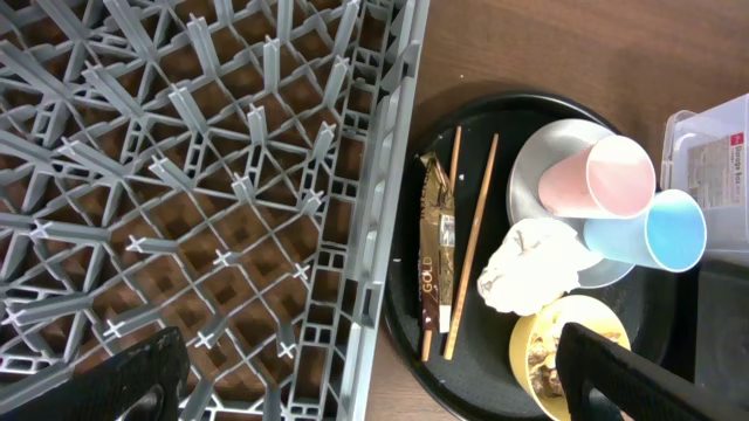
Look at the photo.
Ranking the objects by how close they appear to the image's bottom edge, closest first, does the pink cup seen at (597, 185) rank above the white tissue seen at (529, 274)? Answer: No.
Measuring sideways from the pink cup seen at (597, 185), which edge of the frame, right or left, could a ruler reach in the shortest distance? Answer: Right.
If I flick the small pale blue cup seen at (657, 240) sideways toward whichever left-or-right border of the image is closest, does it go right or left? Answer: Right.
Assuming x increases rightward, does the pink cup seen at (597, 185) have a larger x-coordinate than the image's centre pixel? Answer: Yes.
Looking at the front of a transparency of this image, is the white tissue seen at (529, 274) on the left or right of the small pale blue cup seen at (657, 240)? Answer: Left.
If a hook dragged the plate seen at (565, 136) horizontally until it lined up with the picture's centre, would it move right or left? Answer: Left.
